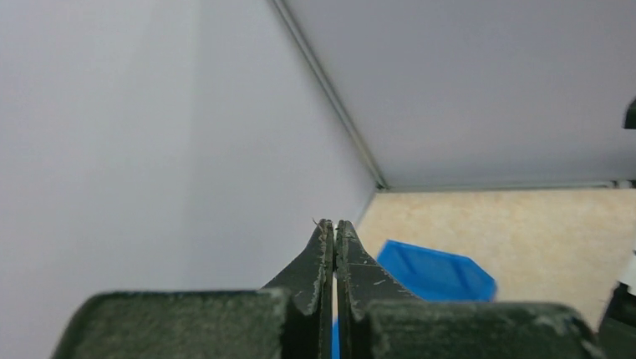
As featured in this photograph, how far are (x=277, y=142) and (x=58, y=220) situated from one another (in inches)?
19.07

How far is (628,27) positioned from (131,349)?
854 mm

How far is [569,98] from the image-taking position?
73.9cm

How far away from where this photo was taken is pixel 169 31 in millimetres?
736

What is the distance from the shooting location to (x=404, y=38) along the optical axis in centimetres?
84.2

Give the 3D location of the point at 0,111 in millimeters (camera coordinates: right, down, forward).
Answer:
(-465, -100, 549)

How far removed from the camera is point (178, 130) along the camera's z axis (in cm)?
74.4

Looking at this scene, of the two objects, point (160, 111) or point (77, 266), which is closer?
point (77, 266)

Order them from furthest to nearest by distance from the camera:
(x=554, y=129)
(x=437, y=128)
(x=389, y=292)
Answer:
1. (x=437, y=128)
2. (x=554, y=129)
3. (x=389, y=292)

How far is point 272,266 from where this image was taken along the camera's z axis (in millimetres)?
903

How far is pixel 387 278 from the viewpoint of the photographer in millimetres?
91

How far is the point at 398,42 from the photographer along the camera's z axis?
85.5 centimetres

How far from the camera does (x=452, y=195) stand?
0.997m

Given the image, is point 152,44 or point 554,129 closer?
point 152,44

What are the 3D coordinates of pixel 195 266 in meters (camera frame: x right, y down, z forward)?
(-0.252, 0.182, 0.760)

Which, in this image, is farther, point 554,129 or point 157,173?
point 554,129

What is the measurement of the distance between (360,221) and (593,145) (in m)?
0.633

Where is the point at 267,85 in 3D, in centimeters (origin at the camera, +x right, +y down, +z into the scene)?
(-12.6, -23.4, 91.0)

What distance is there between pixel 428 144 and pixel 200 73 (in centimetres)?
62.9

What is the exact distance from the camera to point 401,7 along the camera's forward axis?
795mm

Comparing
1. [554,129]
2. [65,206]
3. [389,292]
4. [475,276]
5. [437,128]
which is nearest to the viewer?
[389,292]

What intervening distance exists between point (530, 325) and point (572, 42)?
0.837 m

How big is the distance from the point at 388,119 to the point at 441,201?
27.9cm
